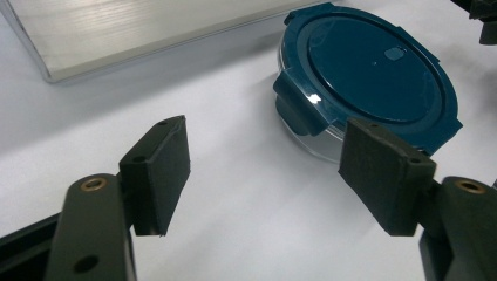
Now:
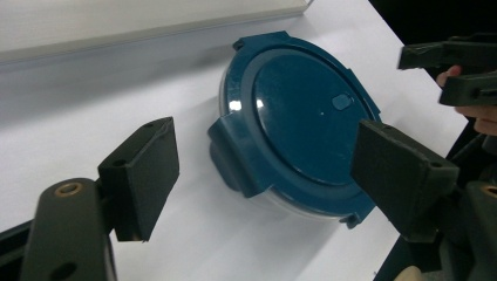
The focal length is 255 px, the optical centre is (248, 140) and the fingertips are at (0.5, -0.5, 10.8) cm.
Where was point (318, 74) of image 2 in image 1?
[367, 33]
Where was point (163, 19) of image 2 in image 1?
[221, 16]
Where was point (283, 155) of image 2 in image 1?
[344, 99]
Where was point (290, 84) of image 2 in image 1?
[341, 43]
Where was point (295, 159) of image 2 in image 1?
[357, 101]
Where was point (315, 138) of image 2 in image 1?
[372, 84]
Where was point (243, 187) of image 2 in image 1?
[310, 128]
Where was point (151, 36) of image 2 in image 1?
[213, 33]
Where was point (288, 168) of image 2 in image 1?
[351, 109]
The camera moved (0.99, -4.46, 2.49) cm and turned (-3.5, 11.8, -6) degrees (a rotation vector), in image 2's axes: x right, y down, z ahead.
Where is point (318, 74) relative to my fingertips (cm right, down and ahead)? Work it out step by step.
Same point in image 1: (367, 33)
Lens distortion: small
Corrected for the turn = (367, 33) rotated by (3.5, -11.8, 6) degrees = (321, 33)
Parallax in y = 33 − 74 = -41 px
Pixels from centre = 33 − 140 = -107 px
Depth = (focal length × move down − pixels from centre × move ahead) / parallax = (255 × (-4.46) − (-107) × 2.49) / (-41) = (-1137.3 − (-266.43)) / (-41) = -870.87 / (-41) = 21.2 cm
Right of the camera = (x − centre x) × depth / focal length = (318 − 248) × 21.2 / 255 = 5.8 cm
Down from the camera = (y − centre y) × depth / focal length = (74 − 140) × 21.2 / 255 = -5.5 cm
Offset = (right, down, depth) − fingertips = (5.8, -5.5, 21.2) − (0.5, -0.5, 10.8) = (5.3, -5.0, 10.4) cm
Would closing now pinch that exact spot? no
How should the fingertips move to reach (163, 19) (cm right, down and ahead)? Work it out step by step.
Same point in image 1: (221, 16)
Lens distortion: small
Corrected for the turn = (221, 16) rotated by (3.5, -11.8, 6) degrees = (179, -15)
Parallax in y = -15 − 19 = -34 px
Pixels from centre = -15 − 140 = -155 px
Depth = (focal length × move down − pixels from centre × move ahead) / parallax = (255 × (-4.46) − (-155) × 2.49) / (-34) = (-1137.3 − (-385.95)) / (-34) = -751.35 / (-34) = 22.1 cm
Right of the camera ≈ -7.5 cm
Down from the camera ≈ -10.7 cm
Offset = (right, down, depth) − fingertips = (-7.5, -10.7, 22.1) − (0.5, -0.5, 10.8) = (-8.0, -10.2, 11.3) cm
Would closing now pinch that exact spot? no
